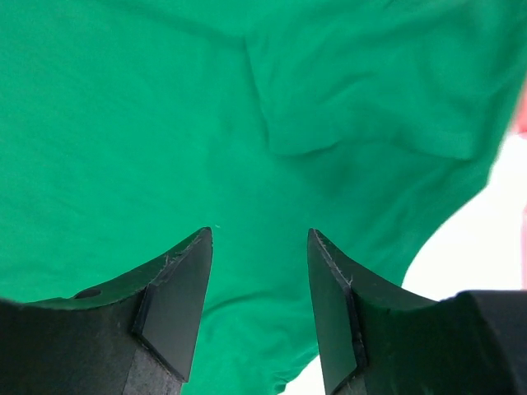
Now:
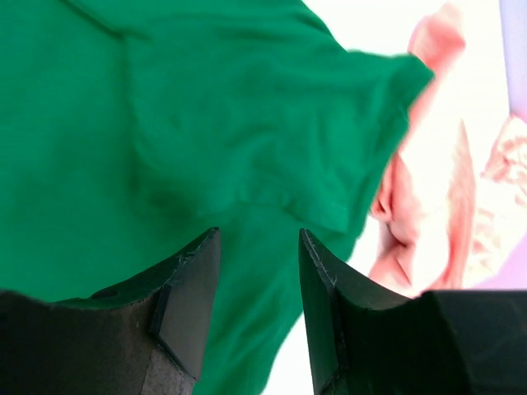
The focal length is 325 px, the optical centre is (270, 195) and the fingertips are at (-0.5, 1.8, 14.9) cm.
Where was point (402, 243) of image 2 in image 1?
out of view
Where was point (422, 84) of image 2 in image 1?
out of view
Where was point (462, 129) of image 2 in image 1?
out of view
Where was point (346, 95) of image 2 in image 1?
[442, 24]
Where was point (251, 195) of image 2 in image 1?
[356, 135]
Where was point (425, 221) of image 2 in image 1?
out of view
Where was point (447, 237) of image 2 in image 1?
out of view
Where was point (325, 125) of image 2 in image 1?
[425, 60]
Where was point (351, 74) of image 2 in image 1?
[439, 5]
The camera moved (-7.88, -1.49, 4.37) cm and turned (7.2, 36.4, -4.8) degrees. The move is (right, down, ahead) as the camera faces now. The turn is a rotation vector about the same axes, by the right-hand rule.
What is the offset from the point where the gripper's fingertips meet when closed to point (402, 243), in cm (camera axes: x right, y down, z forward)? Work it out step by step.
In image 1: out of view, so can't triangulate
Depth ~ 28.8 cm
Right of the camera = (x - centre x) * depth / focal length = (402 - 270) * 28.8 / 325 = 11.7 cm
Down from the camera = (y - centre y) * depth / focal length = (243 - 195) * 28.8 / 325 = 4.3 cm
From the fingertips = (right, down, depth) - fingertips = (11.7, 4.3, 28.8) - (-0.5, 1.8, 14.9) = (12.2, 2.5, 13.9) cm
Is that point where the fingertips would close? no
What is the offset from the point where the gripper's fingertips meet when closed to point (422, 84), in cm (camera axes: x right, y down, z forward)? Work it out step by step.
In image 1: out of view, so can't triangulate
Depth ~ 21.5 cm
Right of the camera ~ 10.1 cm
Down from the camera ~ -7.5 cm
From the fingertips = (right, down, depth) - fingertips = (10.1, -7.5, 21.5) - (-0.5, 1.8, 14.9) = (10.6, -9.3, 6.6) cm
Is that point where the fingertips would close? no
